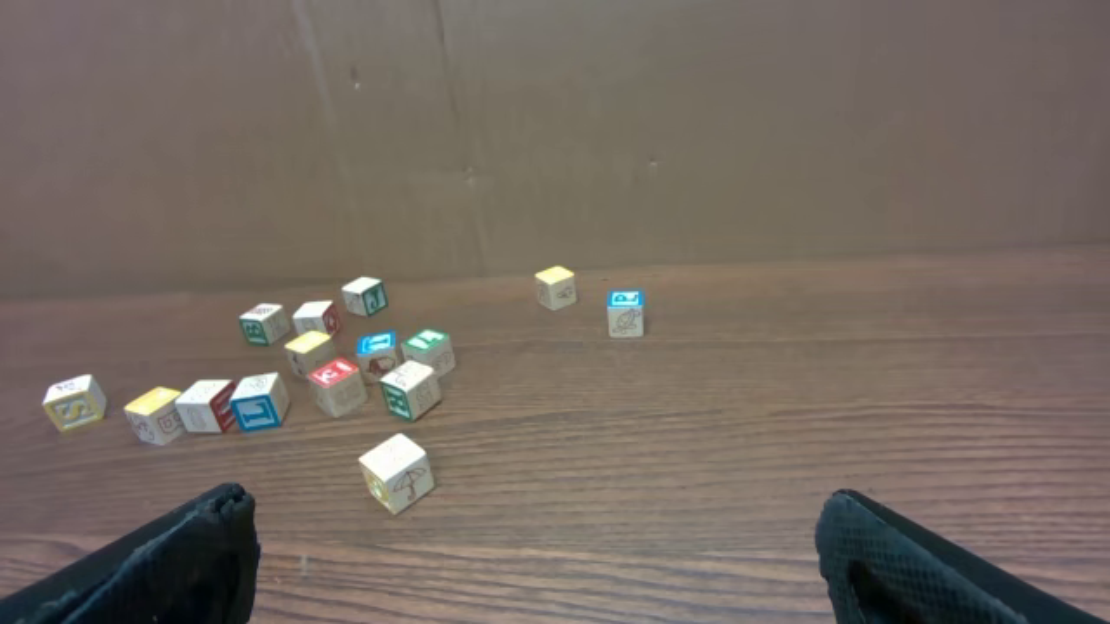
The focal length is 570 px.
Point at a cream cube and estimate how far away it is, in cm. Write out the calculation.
Location: (337, 380)
Opposite edges: (328, 364), (348, 412)
Size in pixels = √((348 − 328)² + (412 − 364)²) = 52 px
Actual size ≈ 4.0 cm
Depth = focal length × actual size ÷ size in pixels = 570 × 4.0 ÷ 52 = 43.8 cm
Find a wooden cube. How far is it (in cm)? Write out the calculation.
Location: (151, 409)
Opposite edges: (147, 393), (170, 440)
Size in pixels = √((170 − 147)² + (440 − 393)²) = 52 px
Actual size ≈ 4.0 cm
Depth = focal length × actual size ÷ size in pixels = 570 × 4.0 ÷ 52 = 43.8 cm
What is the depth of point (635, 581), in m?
0.279
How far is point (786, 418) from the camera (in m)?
0.372
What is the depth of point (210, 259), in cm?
70.7
